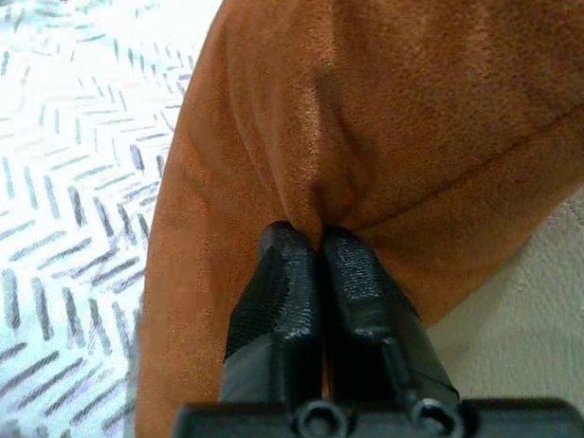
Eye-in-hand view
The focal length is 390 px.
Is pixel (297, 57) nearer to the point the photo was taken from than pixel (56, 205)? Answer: Yes
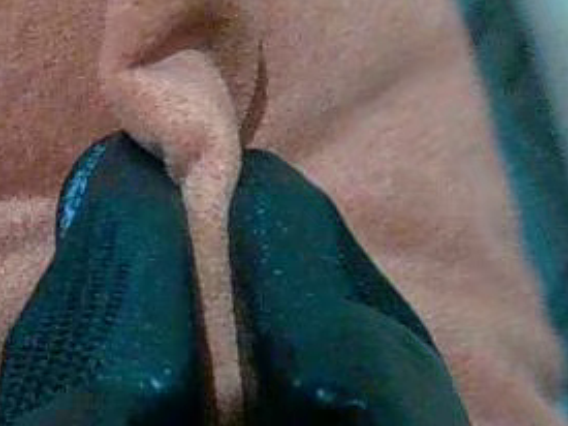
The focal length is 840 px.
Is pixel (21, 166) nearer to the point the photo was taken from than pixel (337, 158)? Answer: Yes
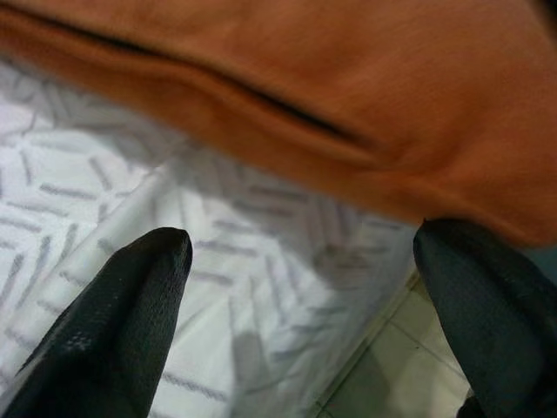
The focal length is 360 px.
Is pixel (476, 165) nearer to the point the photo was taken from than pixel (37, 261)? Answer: Yes
